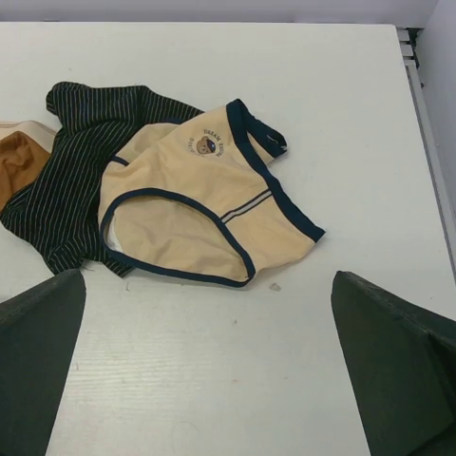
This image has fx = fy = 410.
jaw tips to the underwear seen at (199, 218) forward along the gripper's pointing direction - 202 mm
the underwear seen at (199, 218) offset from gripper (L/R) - left: 13 mm
